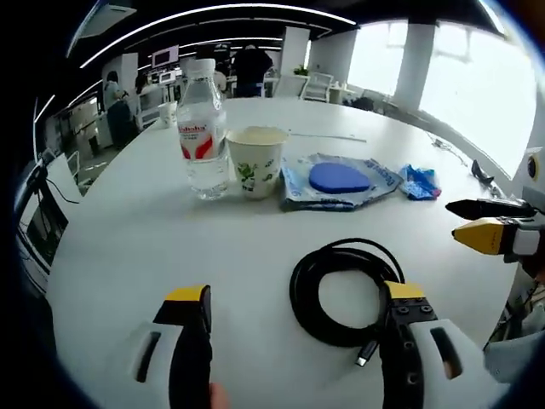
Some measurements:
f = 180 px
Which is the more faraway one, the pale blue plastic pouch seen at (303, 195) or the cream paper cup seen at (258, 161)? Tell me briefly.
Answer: The pale blue plastic pouch is farther.
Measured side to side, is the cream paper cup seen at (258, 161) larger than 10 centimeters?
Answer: No
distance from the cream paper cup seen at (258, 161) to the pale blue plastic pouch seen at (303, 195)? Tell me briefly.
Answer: Approximately 7.7 centimeters.
